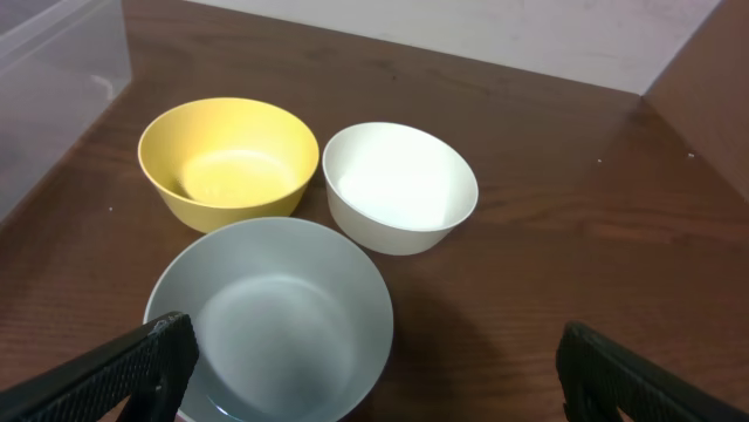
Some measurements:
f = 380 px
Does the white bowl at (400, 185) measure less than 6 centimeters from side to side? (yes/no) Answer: No.
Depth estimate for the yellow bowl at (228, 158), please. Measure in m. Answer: It's roughly 0.316 meters from the lens.
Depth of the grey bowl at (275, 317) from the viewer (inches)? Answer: Maybe 9.2 inches.
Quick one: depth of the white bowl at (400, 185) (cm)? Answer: It's roughly 33.8 centimeters from the lens.
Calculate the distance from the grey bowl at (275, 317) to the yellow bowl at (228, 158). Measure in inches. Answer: 5.9 inches or so.
